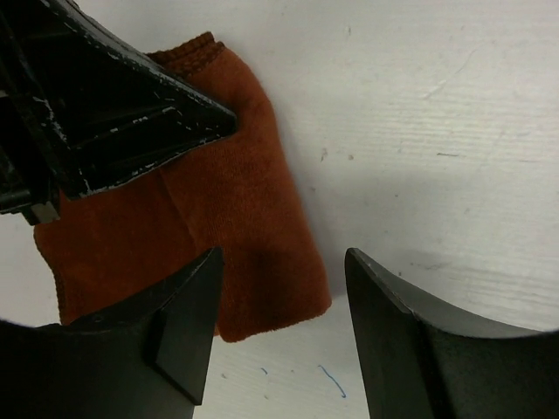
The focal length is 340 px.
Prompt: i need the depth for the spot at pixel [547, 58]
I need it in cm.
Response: 15 centimetres

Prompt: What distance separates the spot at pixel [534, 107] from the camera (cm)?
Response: 16 centimetres

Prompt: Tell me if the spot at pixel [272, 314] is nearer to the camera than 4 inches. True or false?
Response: false

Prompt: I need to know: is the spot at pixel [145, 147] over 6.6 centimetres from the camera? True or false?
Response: true

